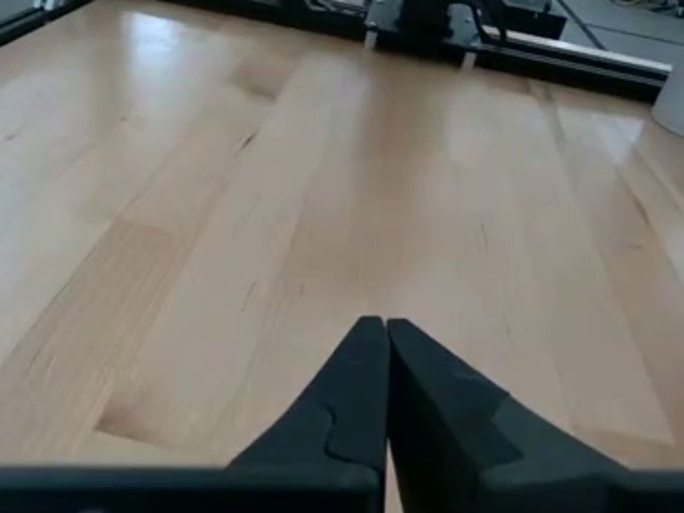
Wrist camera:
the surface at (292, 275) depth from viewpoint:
12.3 in
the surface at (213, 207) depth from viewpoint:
13.8 in
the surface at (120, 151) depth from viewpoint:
15.1 in
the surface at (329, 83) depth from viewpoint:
21.8 in
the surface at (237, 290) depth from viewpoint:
11.6 in
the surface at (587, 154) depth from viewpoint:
20.9 in
